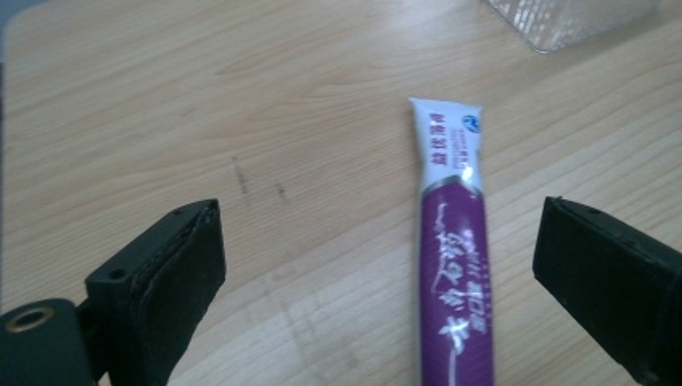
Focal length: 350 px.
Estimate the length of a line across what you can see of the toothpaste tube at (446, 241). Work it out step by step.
Real span ≈ 3.2 cm
Opposite edges: (420, 242), (486, 241)
Apparent span = sqrt((486 - 420)^2 + (242 - 241)^2) = 66 px
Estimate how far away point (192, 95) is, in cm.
25.6
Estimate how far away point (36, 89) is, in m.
0.28
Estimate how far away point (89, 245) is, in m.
0.21
